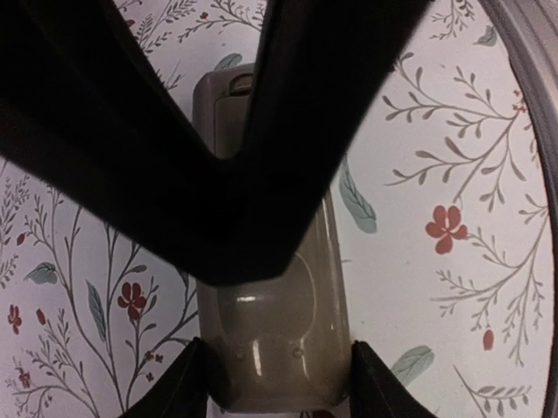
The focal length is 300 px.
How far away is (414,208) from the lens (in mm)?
106

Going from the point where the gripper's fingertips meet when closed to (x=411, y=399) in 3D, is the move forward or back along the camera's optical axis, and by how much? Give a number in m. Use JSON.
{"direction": "back", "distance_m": 0.037}

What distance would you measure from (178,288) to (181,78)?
0.10m

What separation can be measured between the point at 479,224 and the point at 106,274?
16.1cm

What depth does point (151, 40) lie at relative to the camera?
152mm

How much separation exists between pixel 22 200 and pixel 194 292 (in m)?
0.13

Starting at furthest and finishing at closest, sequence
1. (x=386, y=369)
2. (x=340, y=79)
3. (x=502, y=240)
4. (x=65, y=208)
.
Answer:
(x=65, y=208), (x=502, y=240), (x=386, y=369), (x=340, y=79)

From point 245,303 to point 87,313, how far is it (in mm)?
87

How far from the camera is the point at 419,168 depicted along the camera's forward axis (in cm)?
11.0

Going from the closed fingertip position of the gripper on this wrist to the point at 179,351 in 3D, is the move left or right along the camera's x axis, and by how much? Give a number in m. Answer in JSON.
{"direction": "left", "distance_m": 0.039}

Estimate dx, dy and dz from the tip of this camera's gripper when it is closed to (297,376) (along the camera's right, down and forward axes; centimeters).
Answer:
(0.6, -0.2, -1.7)

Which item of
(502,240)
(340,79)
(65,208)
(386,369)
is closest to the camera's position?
(340,79)

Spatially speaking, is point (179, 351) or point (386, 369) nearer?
point (386, 369)

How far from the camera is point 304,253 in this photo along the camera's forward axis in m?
0.09

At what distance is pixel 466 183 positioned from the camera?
0.10 m

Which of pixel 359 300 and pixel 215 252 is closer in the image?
pixel 215 252

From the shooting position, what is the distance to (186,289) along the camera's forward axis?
0.11m

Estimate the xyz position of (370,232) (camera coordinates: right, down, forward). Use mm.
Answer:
(35, 10, 106)

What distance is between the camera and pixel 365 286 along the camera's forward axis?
0.10 meters

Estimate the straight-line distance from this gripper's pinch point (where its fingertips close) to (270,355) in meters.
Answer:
0.02

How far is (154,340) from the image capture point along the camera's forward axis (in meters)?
0.11

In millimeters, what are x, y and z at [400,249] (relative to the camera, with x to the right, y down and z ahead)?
(46, 16, 103)

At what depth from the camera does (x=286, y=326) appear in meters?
0.08

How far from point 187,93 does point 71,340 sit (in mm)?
136

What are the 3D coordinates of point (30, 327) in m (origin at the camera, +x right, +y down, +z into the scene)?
(-0.136, 0.068, 0.116)

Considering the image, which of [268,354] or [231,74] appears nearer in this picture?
[268,354]

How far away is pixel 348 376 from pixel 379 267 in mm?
41
